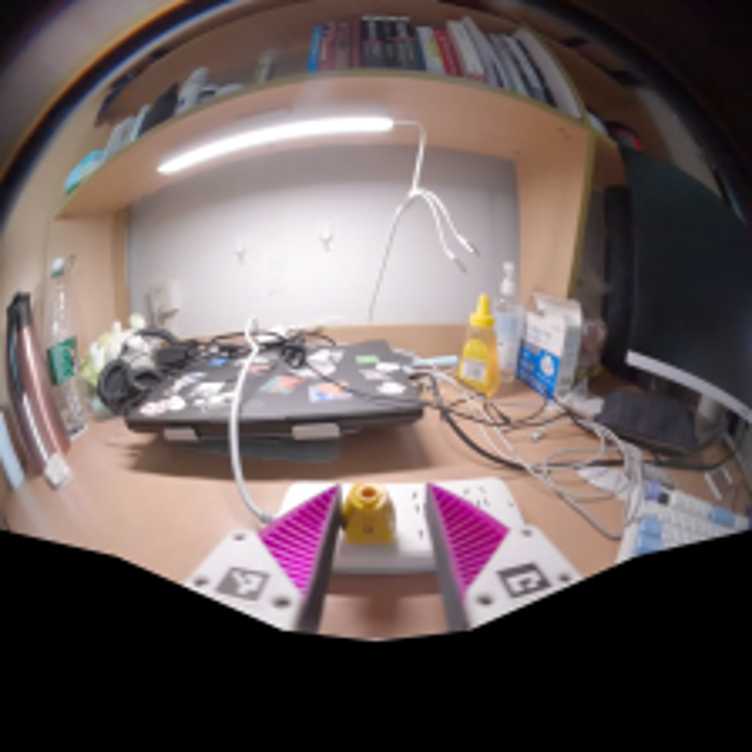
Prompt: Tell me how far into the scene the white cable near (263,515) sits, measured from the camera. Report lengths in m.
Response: 0.198 m

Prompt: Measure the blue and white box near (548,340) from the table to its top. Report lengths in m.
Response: 0.145 m

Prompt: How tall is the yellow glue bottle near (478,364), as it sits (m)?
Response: 0.125 m

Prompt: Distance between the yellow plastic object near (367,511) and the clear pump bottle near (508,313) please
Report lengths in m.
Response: 0.410 m

